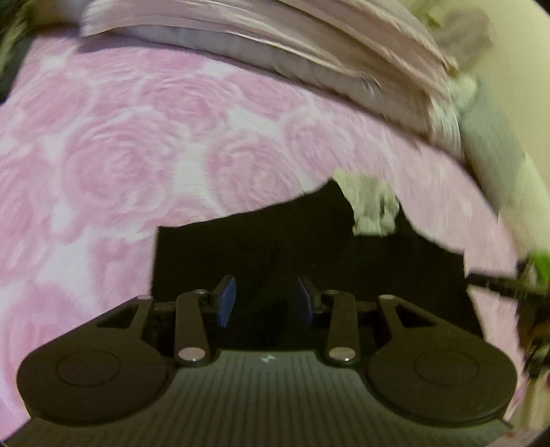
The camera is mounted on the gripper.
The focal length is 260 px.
From where this photo was taken, how far away is the spot at 192,218?
A. 34.4 centimetres B. 21.9 centimetres C. 53.9 centimetres D. 84.6 centimetres
=> B
What distance is there between the spot at 143,258 and the spot at 192,218?
A. 5.7 centimetres B. 10.4 centimetres
=> A
Is the separation between the spot at 206,62 and the camera under 80 centimetres?
A. No B. Yes
=> B
The spot at 342,390 — depth?
A. 4.7 centimetres B. 2.4 centimetres C. 3.3 centimetres D. 1.7 centimetres
=> A
Estimate depth: the spot at 75,132.
A. 10.6 centimetres B. 20.4 centimetres
=> B
Estimate depth: the spot at 237,172.
A. 18.6 centimetres B. 12.9 centimetres C. 38.4 centimetres D. 26.7 centimetres
=> D
Give the 3D distance separating the spot at 75,132 and the spot at 206,62.
A. 46.2 centimetres B. 23.8 centimetres
=> B
The spot at 143,258 — depth?
A. 18.3 centimetres B. 8.4 centimetres
=> A
